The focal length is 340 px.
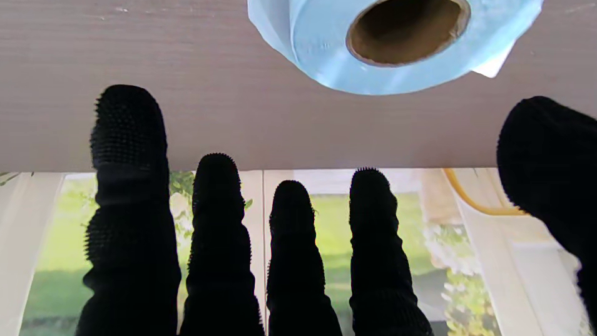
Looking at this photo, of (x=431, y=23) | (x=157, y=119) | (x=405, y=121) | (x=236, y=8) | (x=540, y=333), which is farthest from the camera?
(x=540, y=333)

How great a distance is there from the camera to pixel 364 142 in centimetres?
38.0

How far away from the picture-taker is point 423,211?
447mm

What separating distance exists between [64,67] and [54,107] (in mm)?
65

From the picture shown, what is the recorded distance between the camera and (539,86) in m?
0.296

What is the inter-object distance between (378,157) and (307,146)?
10.4 cm

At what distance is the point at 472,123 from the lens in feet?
1.163

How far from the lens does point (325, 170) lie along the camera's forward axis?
1.508 feet

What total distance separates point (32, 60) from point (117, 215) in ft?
0.655

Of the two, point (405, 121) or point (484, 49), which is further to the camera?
point (405, 121)

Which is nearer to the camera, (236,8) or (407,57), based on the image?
(407,57)

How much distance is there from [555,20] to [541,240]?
32.7cm

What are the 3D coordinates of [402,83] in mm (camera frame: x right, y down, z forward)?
(46, -38, 154)

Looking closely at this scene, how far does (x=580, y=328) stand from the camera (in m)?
0.404

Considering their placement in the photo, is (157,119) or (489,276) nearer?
(157,119)

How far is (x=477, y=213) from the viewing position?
0.456m

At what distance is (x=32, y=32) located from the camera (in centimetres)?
18.4

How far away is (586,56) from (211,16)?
0.270 meters

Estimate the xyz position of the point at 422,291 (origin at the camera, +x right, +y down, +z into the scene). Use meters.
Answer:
(0.137, 0.137, 0.400)

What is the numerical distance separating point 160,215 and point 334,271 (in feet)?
1.126

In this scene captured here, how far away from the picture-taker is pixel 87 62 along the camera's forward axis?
21.4 centimetres

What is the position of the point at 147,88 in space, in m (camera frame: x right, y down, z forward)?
(-0.114, -0.060, 0.248)

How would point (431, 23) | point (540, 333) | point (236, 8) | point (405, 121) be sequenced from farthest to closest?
1. point (540, 333)
2. point (405, 121)
3. point (236, 8)
4. point (431, 23)
